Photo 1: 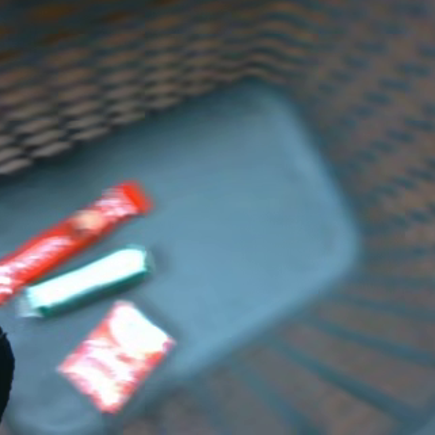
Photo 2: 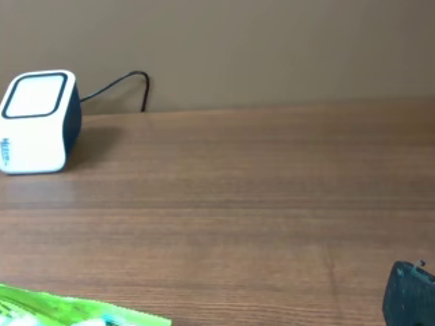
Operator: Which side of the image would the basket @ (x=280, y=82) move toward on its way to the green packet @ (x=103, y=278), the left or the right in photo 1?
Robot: Left
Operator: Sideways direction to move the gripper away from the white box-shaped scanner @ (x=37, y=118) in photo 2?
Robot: Right
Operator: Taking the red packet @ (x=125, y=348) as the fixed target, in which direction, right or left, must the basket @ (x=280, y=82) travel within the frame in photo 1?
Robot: Left
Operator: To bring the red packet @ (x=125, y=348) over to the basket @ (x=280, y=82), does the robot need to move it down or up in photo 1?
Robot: Up
